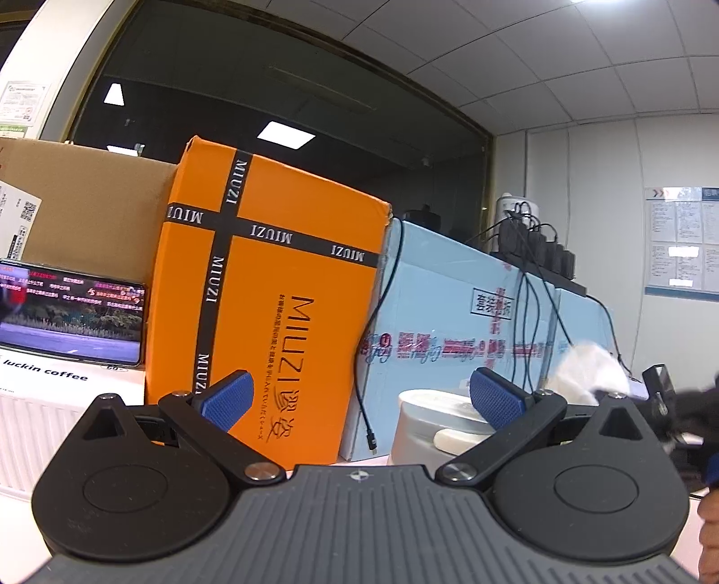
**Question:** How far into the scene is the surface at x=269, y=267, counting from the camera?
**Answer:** 28.2cm

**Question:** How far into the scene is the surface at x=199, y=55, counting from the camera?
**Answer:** 202.7cm

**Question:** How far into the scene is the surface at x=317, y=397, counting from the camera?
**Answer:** 33.2cm

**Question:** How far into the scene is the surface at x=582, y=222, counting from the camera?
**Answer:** 228.1cm

